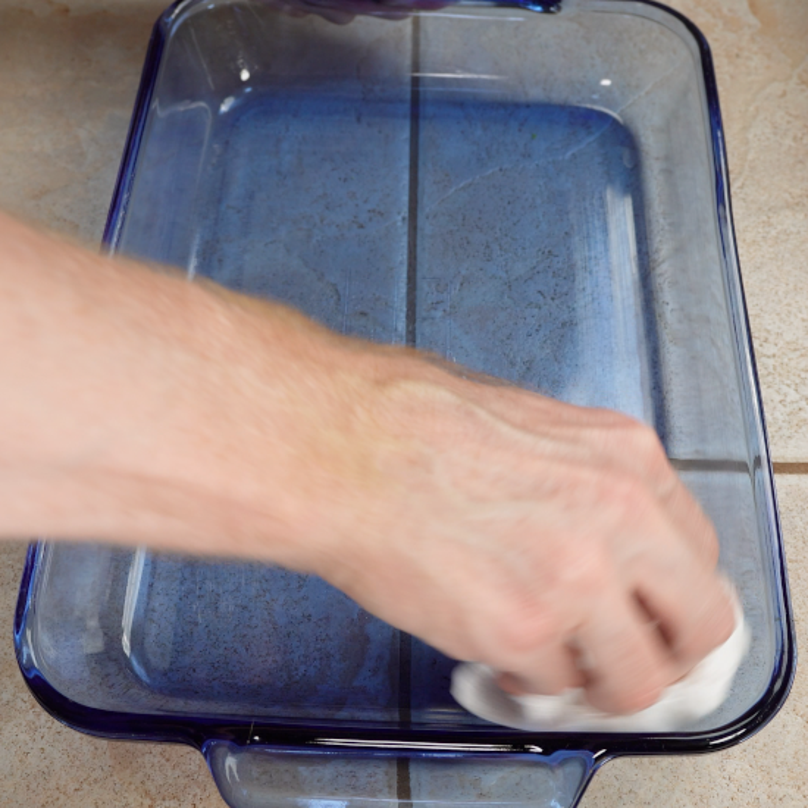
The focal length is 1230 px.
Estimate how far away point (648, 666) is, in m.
0.46
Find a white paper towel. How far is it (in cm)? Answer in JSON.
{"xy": [592, 719], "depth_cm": 49.0}
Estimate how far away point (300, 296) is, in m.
0.64
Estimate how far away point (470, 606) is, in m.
0.44
